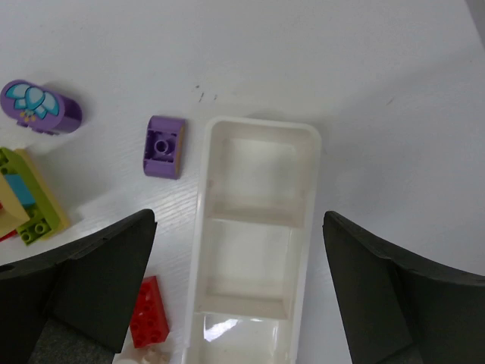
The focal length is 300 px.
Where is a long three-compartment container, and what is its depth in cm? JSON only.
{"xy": [260, 166], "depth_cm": 30.8}
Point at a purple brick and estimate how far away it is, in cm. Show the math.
Pixel: (165, 130)
Edge pixels: (160, 177), (167, 117)
Span in pixels = √((167 − 160)² + (177 − 117)²) = 60 px
Actual span ≈ 5.9 cm
Depth = focal length × actual span / span in pixels = 300 × 5.9 / 60 = 29.5 cm
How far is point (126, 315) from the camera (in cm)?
11.8
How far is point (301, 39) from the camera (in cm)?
30.8
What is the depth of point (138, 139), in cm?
31.0
